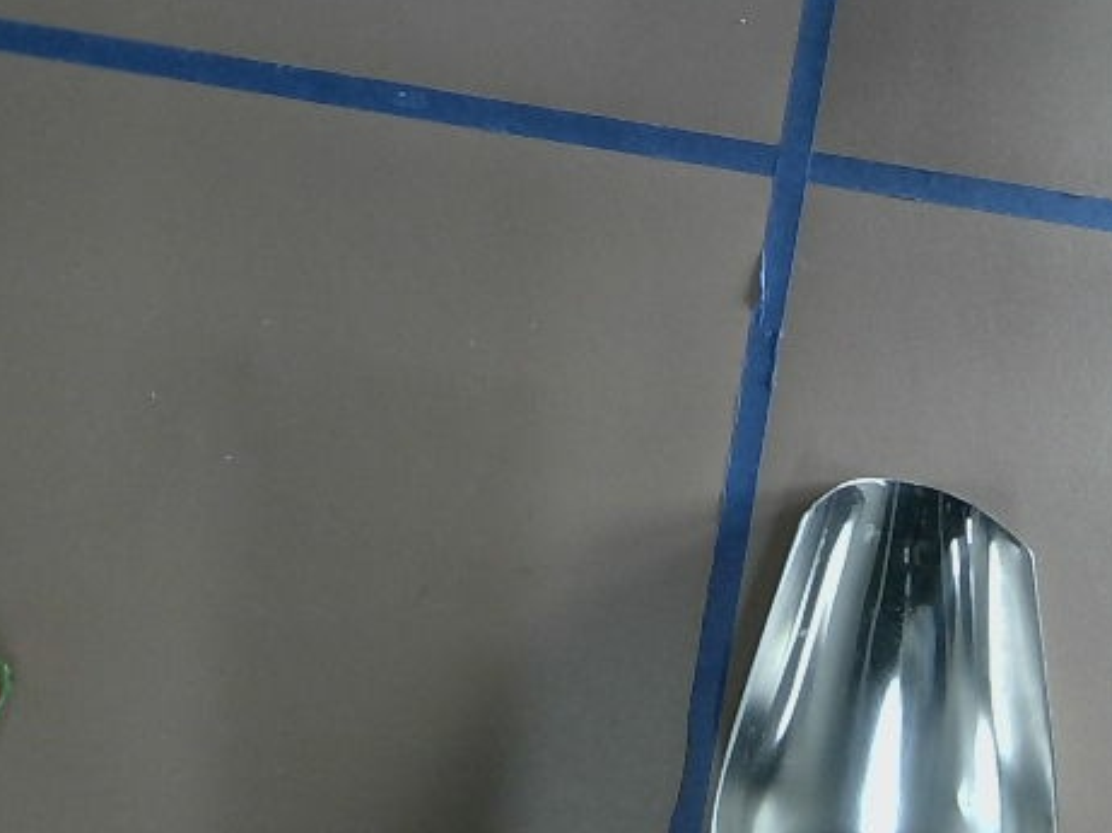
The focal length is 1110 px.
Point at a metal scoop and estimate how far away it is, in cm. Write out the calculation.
Pixel: (891, 735)
Edge pixels: (736, 714), (1050, 714)
Span in pixels = 1050 - 736 = 314 px
Real span ≈ 9.5 cm
Depth = focal length * real span / span in pixels = 1110 * 9.5 / 314 = 33.6 cm
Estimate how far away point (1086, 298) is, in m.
0.354
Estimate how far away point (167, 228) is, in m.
0.344
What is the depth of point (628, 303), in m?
0.349
